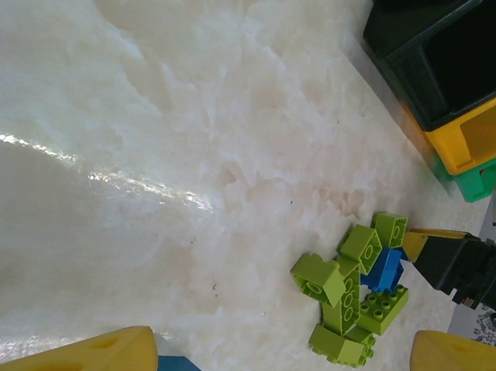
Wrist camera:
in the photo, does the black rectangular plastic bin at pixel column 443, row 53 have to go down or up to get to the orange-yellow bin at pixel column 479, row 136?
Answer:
down
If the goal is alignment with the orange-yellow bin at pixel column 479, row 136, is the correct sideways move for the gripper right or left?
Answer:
right
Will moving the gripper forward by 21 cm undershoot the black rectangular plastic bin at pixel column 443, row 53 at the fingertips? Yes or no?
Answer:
yes
